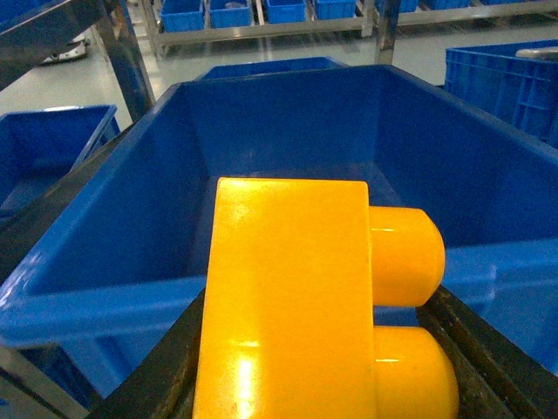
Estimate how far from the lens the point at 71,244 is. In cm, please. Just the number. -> 21.3
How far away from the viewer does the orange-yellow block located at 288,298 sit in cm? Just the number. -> 7.0
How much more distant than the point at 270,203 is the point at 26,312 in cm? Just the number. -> 8.0
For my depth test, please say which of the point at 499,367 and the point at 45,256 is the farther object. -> point at 45,256
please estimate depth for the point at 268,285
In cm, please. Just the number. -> 7.1
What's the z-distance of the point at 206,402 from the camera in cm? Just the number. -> 5.9
